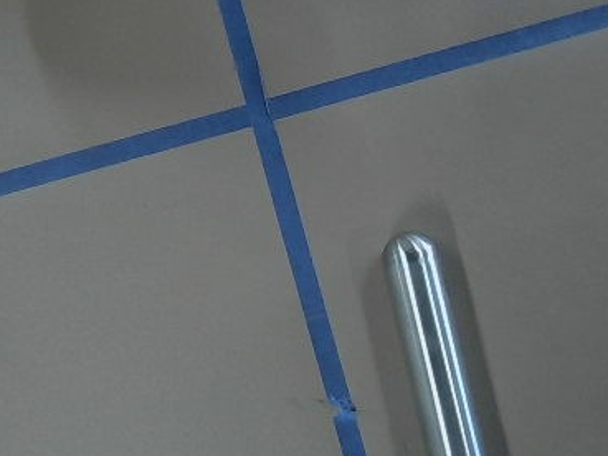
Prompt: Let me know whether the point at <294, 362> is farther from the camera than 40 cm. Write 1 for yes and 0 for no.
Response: 0

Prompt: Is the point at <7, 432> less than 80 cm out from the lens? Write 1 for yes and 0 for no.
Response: 1

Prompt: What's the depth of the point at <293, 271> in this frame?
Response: 33.9 cm

